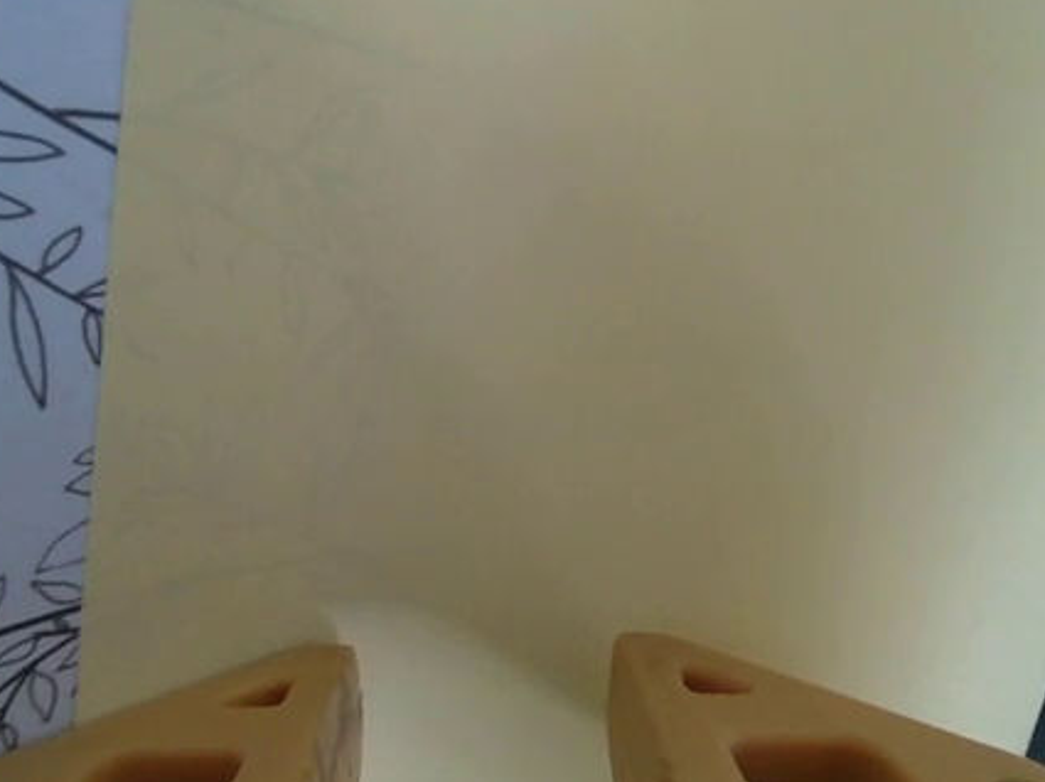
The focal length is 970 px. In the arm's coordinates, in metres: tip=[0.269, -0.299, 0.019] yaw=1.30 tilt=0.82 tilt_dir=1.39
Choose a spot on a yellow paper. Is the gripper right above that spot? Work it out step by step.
Yellow paper: pixel (662, 202)
Where the gripper would land: (428, 649)
Offset right in the picture ≈ 0.031 m
Offset up in the picture ≈ 0.042 m
Picture right, in the arm's axes = (cos(yaw), sin(yaw)) = (cos(1.30), sin(1.30)) = (0.267, 0.964)
Picture up, in the arm's axes = (-sin(yaw), cos(yaw)) = (-0.964, 0.267)
Move = offset right * picture right + offset up * picture up = 0.031 * (0.267, 0.964) + 0.042 * (-0.964, 0.267) = (-0.032, 0.041) m
Target = tip + move = (0.269, -0.299) + (-0.032, 0.041) = (0.237, -0.258) m
Length of the move = sqrt((-0.032)^2 + 0.041^2) = 0.052 m
Lined up (within 0.02 m)? 0.052 >= 0.02, so no
